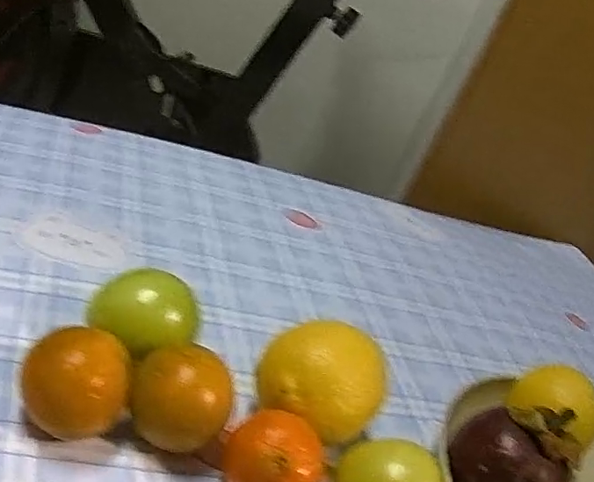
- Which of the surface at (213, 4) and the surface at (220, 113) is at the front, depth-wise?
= surface at (220, 113)
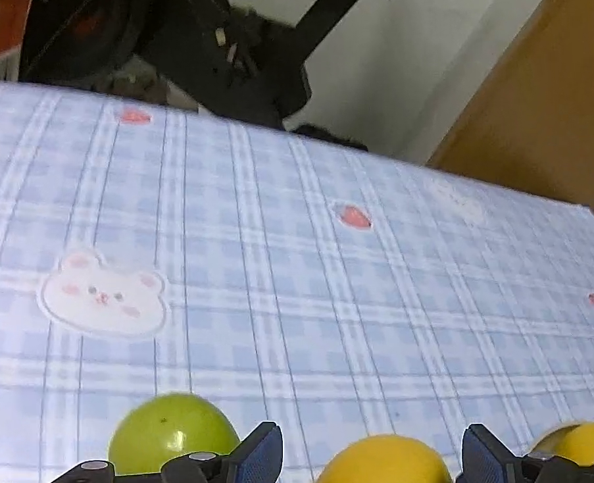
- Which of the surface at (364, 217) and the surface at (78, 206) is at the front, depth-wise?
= surface at (78, 206)
